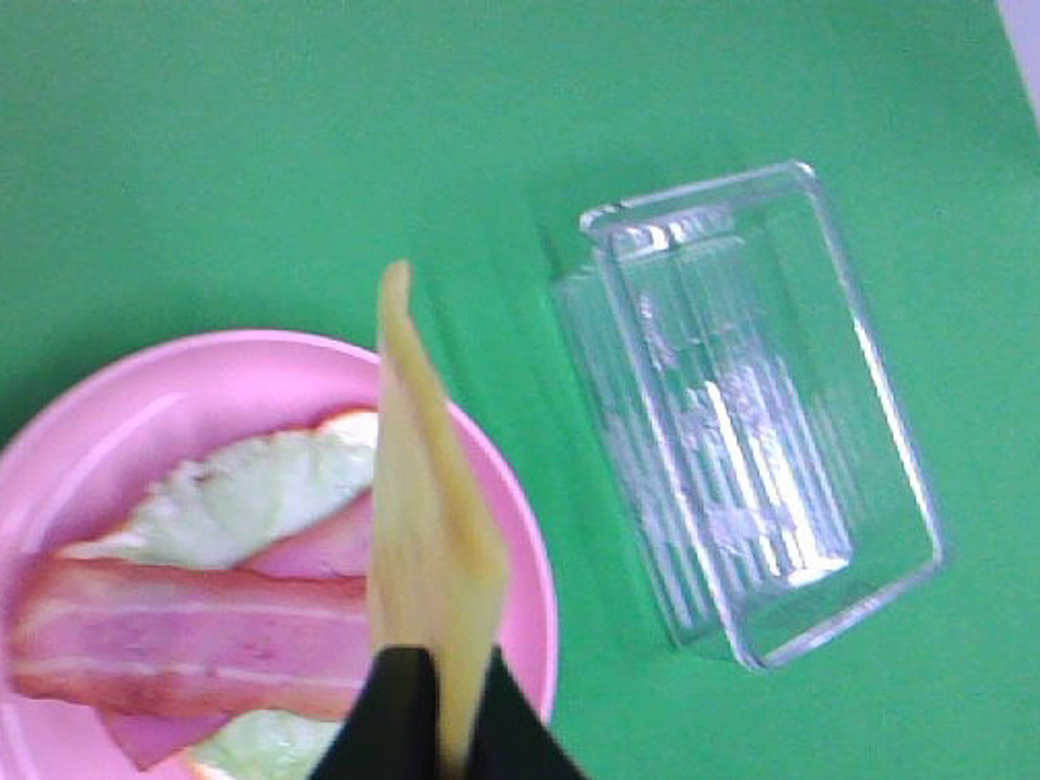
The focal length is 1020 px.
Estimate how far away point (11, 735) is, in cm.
30.3
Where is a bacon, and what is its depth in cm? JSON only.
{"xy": [112, 634], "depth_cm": 30.5}
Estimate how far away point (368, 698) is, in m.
0.101
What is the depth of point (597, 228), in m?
0.406
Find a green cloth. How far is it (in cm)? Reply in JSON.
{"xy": [29, 195], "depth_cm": 34.7}
